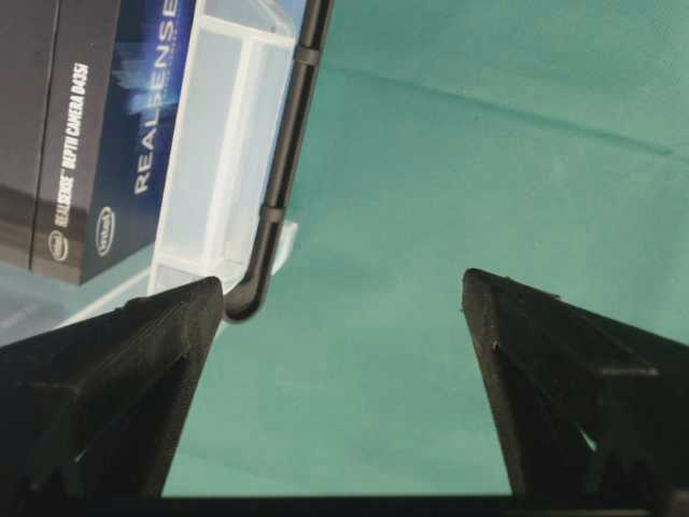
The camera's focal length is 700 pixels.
| farther from viewpoint the spot at pixel <31, 228> vs the spot at pixel <226, 446> | the spot at pixel <226, 446> |
| the spot at pixel <490, 211> camera depth | 35cm |
| camera range gap the spot at pixel <534, 133> over the spot at pixel <94, 432> | 24cm |
